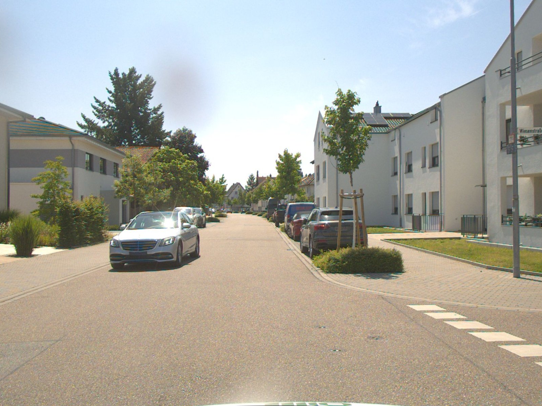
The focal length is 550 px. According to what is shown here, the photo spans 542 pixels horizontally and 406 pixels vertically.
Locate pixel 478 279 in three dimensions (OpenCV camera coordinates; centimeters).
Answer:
(446, 156, 1167)

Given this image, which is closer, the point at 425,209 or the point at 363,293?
the point at 363,293

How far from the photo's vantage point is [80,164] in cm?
3885

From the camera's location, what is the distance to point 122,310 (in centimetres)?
850

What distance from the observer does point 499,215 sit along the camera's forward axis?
2231 cm

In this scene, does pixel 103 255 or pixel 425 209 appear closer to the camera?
pixel 103 255

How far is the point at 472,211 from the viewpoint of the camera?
31797mm

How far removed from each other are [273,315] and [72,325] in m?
2.74

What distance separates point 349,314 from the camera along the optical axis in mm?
7908

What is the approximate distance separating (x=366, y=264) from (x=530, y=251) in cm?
793

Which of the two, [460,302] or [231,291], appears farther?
[231,291]

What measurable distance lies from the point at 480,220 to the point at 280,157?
1429cm

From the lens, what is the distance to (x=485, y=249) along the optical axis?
1852 centimetres

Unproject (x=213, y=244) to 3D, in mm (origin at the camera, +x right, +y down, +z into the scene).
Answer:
(-2667, 1836, 25504)

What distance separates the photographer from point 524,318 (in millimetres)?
7599

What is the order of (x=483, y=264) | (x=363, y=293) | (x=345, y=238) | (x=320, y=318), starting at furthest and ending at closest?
(x=345, y=238)
(x=483, y=264)
(x=363, y=293)
(x=320, y=318)

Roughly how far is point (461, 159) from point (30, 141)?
92.6 ft

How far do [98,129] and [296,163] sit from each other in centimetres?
4789

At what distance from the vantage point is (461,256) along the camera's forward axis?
1663 cm

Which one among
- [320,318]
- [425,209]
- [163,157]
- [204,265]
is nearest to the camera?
[320,318]

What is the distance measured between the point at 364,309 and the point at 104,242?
2088 cm

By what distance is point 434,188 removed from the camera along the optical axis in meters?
33.6

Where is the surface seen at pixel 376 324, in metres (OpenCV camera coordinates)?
(1.39, 1.52, 7.16)
